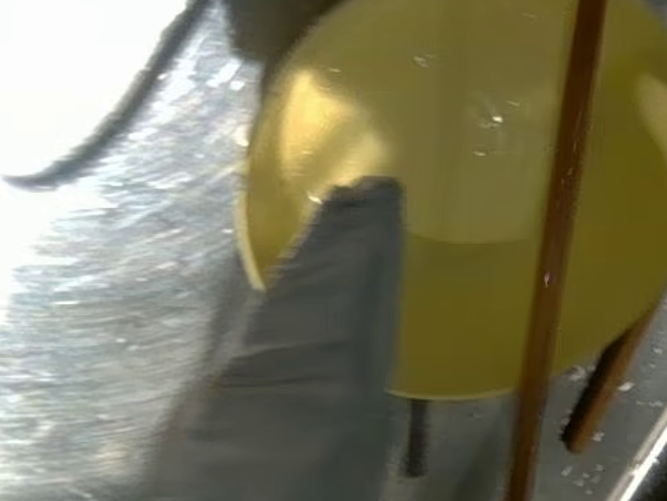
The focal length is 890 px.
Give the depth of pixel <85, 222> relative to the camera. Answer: 25.6 cm
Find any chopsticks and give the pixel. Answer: <565, 152>
